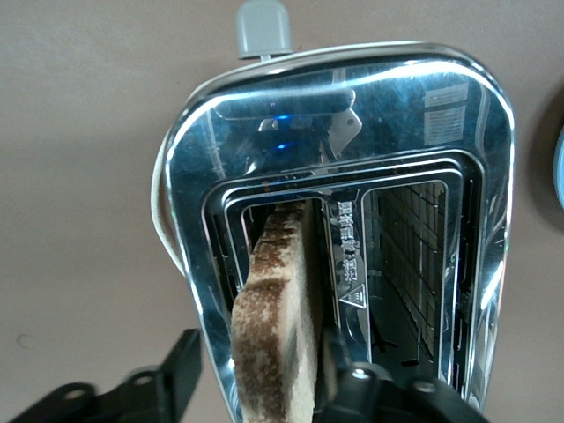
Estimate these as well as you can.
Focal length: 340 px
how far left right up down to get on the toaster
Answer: Translate 53mm right and 96mm up.
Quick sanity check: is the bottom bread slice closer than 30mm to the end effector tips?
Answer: Nope.
